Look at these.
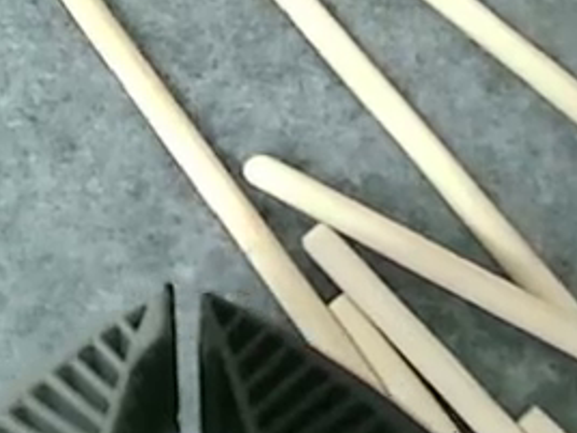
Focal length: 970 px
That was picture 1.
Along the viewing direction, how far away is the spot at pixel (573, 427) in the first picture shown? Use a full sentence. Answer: Looking through the camera, the spot at pixel (573, 427) in the first picture shown is about 15.8 cm away.
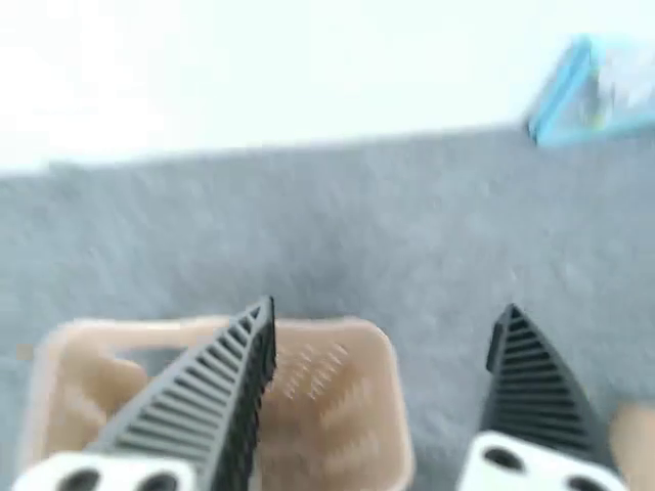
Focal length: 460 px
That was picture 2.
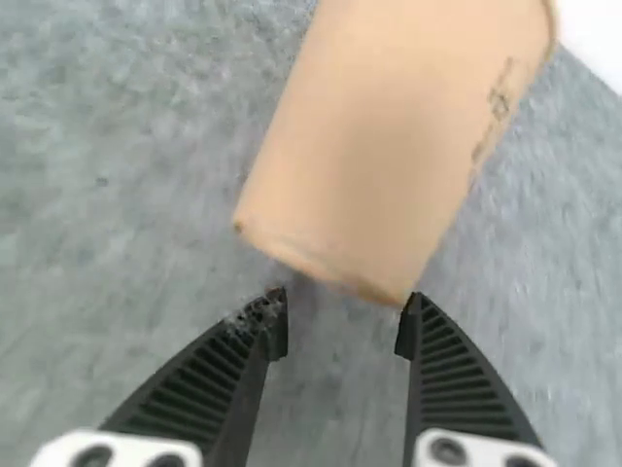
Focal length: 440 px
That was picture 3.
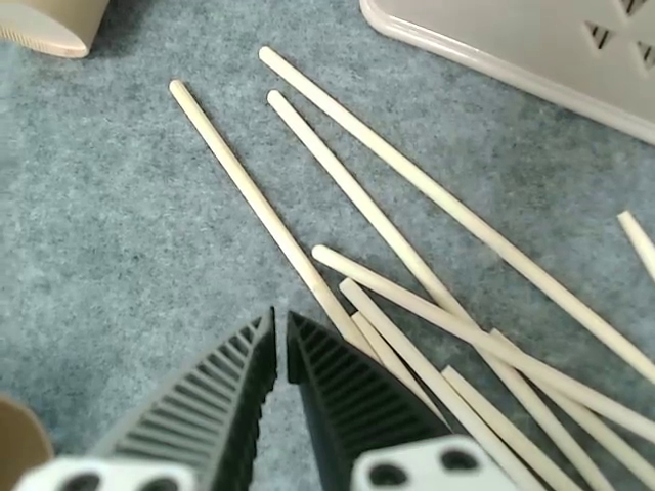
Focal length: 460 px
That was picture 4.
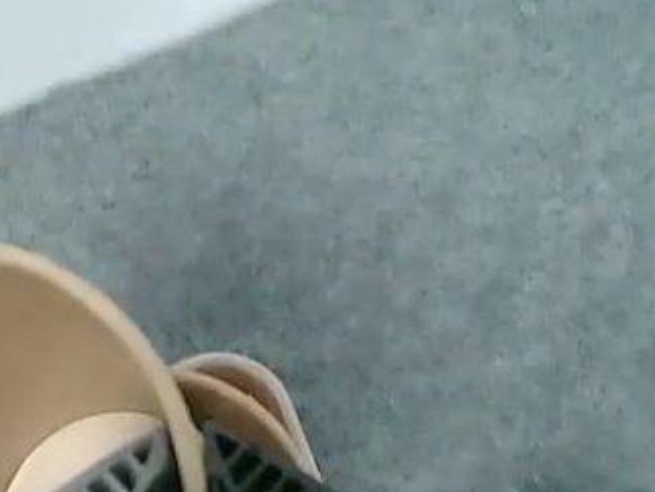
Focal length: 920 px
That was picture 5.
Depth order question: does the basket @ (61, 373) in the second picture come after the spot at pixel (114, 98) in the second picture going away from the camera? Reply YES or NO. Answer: NO.
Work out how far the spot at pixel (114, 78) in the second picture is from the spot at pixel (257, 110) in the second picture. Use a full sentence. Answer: In the real scene, the spot at pixel (114, 78) in the second picture and the spot at pixel (257, 110) in the second picture are separated by 13.1 cm, point to point.
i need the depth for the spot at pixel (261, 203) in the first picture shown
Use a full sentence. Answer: The spot at pixel (261, 203) in the first picture shown has a depth from the camera of 16.6 cm.
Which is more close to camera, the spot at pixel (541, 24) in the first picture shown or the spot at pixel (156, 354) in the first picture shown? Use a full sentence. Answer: Between the spot at pixel (156, 354) in the first picture shown and the spot at pixel (541, 24) in the first picture shown, the nearer to the camera turns out to be the spot at pixel (156, 354) in the first picture shown.
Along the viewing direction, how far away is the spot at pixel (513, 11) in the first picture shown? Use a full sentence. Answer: The spot at pixel (513, 11) in the first picture shown sits 16.7 cm from the camera.
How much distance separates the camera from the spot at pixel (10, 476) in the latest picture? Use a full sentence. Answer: Along the camera's viewing axis, the spot at pixel (10, 476) in the latest picture is 18.0 cm out.
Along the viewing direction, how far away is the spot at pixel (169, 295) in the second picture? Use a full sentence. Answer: The depth of the spot at pixel (169, 295) in the second picture is 37.6 cm.
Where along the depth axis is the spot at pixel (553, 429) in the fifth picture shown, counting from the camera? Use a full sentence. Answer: Measured from the camera, the spot at pixel (553, 429) in the fifth picture shown is 37.5 cm away.
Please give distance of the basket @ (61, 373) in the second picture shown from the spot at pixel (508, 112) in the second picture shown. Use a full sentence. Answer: Taking depth into account, the basket @ (61, 373) in the second picture shown and the spot at pixel (508, 112) in the second picture shown are 54.6 cm apart.
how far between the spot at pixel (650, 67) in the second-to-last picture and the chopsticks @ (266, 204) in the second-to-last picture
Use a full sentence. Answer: From the spot at pixel (650, 67) in the second-to-last picture to the chopsticks @ (266, 204) in the second-to-last picture it is 13.2 cm.
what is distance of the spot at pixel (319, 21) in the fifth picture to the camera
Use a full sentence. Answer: The camera is separated from the spot at pixel (319, 21) in the fifth picture by 49.2 cm.
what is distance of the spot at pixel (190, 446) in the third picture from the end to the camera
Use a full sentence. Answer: The spot at pixel (190, 446) in the third picture from the end lies at roughly 7.4 cm from the camera.
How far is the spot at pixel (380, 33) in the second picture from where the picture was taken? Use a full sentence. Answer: The depth of the spot at pixel (380, 33) in the second picture is 42.7 cm.
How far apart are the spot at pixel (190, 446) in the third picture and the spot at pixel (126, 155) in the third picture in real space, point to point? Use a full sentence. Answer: The vector from the spot at pixel (190, 446) in the third picture to the spot at pixel (126, 155) in the third picture has a length of 9.4 cm.
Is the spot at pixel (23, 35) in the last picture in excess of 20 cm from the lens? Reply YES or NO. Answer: YES.
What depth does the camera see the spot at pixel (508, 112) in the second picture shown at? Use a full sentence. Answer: The camera sees the spot at pixel (508, 112) in the second picture shown at a depth of 56.9 cm.
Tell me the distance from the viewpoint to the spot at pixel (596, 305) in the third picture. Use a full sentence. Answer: Looking through the camera, the spot at pixel (596, 305) in the third picture is about 21.6 cm away.
